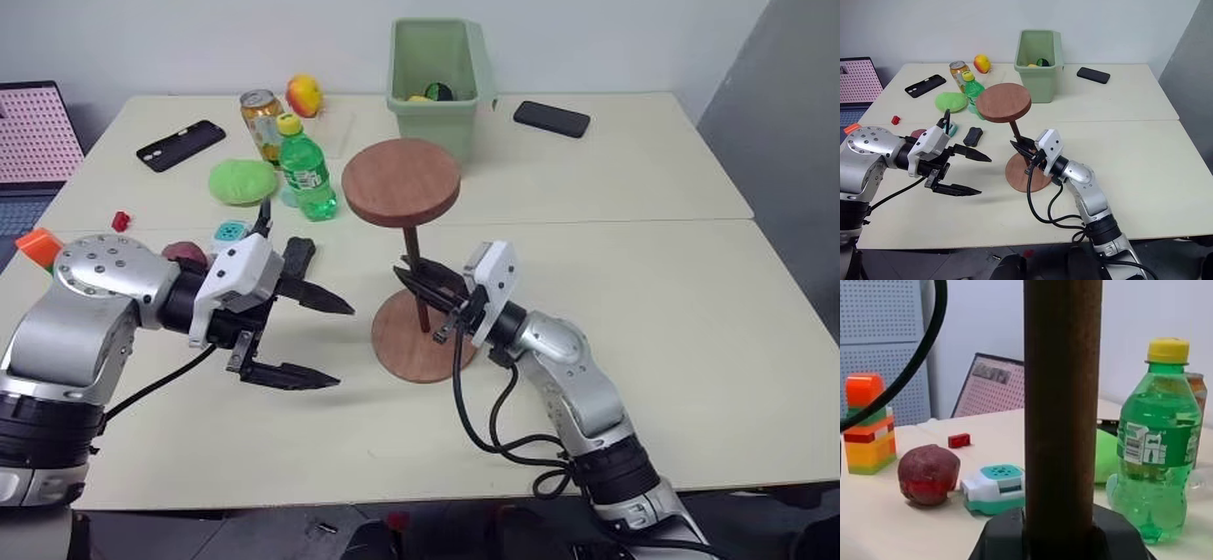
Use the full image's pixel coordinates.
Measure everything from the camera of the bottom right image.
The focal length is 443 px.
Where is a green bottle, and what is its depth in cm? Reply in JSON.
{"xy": [1153, 445], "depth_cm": 33.6}
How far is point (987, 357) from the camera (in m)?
1.178
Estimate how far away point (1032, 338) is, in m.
0.071
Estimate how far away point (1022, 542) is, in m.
0.078
